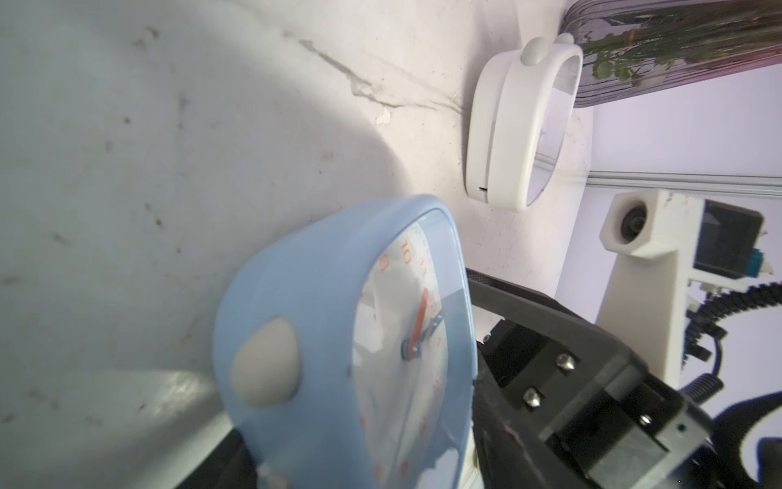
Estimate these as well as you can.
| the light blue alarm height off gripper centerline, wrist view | Up: 2 inches |
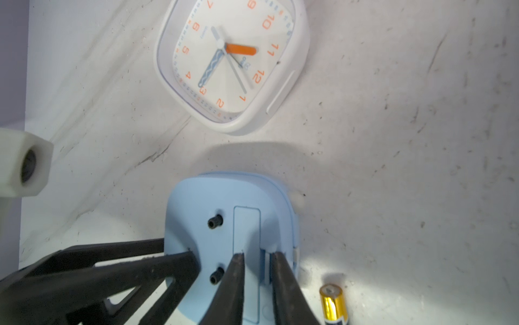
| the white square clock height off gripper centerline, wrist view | Up: 4 inches |
